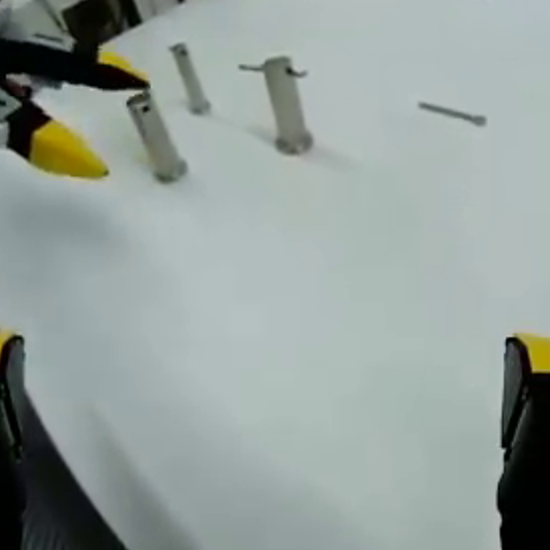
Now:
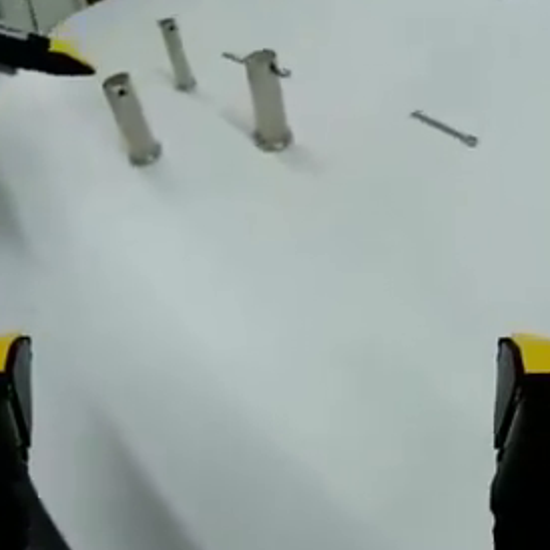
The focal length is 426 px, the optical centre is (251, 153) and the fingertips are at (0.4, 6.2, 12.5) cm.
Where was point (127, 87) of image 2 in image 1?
[150, 103]
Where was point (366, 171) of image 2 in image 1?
[385, 160]
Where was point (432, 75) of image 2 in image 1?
[432, 70]
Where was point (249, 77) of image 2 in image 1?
[268, 83]
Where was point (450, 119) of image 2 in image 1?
[456, 104]
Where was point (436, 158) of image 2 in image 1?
[447, 146]
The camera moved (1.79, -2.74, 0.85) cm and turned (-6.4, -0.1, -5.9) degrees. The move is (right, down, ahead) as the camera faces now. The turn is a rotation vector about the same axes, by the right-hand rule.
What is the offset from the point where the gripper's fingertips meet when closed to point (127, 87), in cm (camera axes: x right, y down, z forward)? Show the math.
In image 1: (150, 103)
Lens distortion: small
Corrected for the turn = (150, 103) rotated by (6.4, 0.1, 5.9) degrees = (157, 44)
Parallax in y = 44 - 87 = -43 px
Pixels from centre = 44 - 153 = -109 px
Depth = (focal length * move down - pixels from centre * move ahead) / parallax = (426 * (-2.74) - (-109) * 0.85) / (-43) = (-1167.24 - (-92.65)) / (-43) = -1074.59 / (-43) = 25.0 cm
Right of the camera ≈ -7.6 cm
Down from the camera ≈ -4.1 cm
Offset = (right, down, depth) - fingertips = (-7.6, -4.1, 25.0) - (0.4, 6.2, 12.5) = (-8.0, -10.3, 12.5) cm
Would closing now pinch that exact spot? no
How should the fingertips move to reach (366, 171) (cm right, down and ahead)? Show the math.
In image 1: (385, 160)
Lens distortion: small
Corrected for the turn = (385, 160) rotated by (6.4, 0.1, 5.9) degrees = (387, 126)
Parallax in y = 126 - 171 = -45 px
Pixels from centre = 126 - 153 = -27 px
Depth = (focal length * move down - pixels from centre * move ahead) / parallax = (426 * (-2.74) - (-27) * 0.85) / (-45) = (-1167.24 - (-22.95)) / (-45) = -1144.29 / (-45) = 25.4 cm
Right of the camera ≈ 7.0 cm
Down from the camera ≈ 1.1 cm
Offset = (right, down, depth) - fingertips = (7.0, 1.1, 25.4) - (0.4, 6.2, 12.5) = (6.6, -5.1, 12.9) cm
Would closing now pinch that exact spot? no
